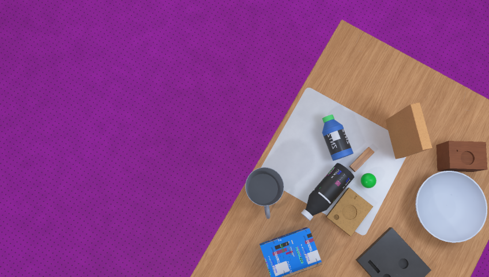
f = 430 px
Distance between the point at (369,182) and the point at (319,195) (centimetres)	14
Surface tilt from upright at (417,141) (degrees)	1
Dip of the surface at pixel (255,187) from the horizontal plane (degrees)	0
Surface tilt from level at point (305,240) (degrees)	0
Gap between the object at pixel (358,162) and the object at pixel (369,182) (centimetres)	2
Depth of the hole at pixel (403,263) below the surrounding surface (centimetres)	1
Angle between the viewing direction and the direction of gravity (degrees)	9
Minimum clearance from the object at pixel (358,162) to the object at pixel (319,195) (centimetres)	2
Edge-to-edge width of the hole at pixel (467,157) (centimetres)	4
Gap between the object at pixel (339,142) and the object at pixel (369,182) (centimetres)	6
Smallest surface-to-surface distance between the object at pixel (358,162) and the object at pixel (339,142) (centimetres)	2
